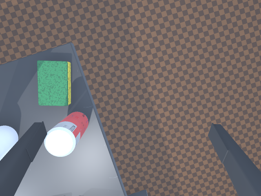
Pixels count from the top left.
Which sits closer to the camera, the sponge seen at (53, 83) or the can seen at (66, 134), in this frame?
can
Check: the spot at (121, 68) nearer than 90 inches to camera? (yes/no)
yes
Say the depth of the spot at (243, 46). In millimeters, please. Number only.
1122
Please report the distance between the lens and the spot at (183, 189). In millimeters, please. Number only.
1225
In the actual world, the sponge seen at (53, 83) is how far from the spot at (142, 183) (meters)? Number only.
1.03
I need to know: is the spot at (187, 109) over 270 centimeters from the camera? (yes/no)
no
